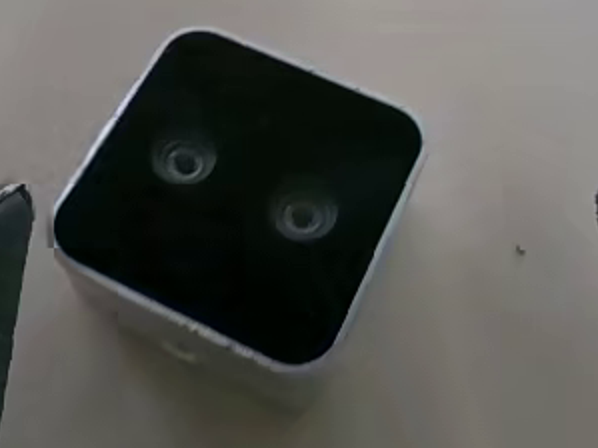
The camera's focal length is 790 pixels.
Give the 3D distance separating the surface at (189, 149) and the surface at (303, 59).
42 mm
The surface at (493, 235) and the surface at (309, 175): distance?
31 mm
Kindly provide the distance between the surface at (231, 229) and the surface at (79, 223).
20 mm
